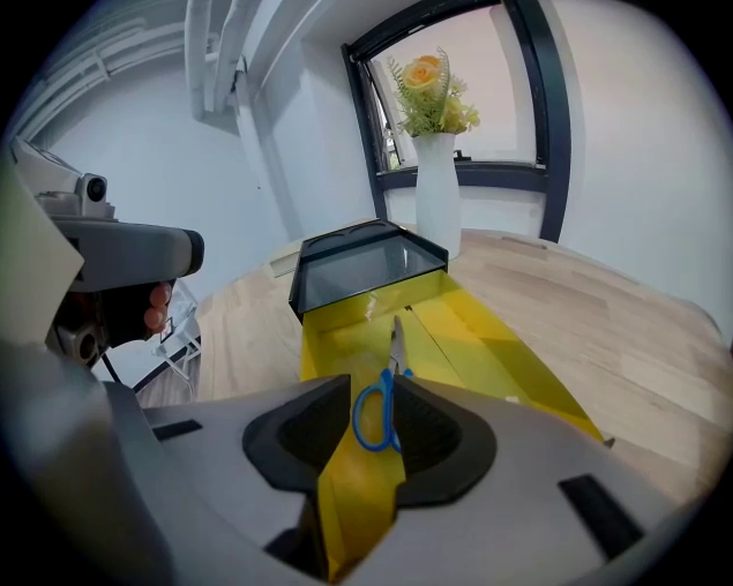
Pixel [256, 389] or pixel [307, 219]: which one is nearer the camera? pixel [256, 389]
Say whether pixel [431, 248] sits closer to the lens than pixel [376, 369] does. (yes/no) no
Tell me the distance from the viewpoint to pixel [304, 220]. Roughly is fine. 1.35 meters
